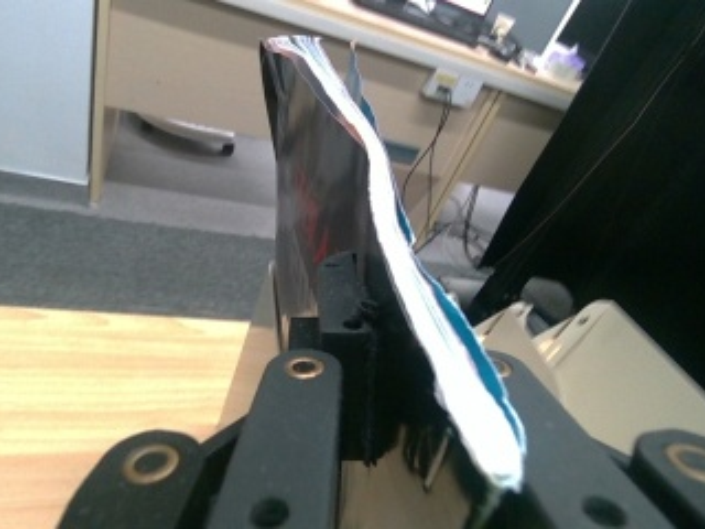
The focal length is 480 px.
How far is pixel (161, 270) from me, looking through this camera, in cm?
136.2
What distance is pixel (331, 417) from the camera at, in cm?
6.2
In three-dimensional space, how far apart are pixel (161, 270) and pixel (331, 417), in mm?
1414
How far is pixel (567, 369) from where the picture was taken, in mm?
443
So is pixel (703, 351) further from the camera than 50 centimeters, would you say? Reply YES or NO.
YES
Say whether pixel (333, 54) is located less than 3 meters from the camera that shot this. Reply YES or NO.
YES
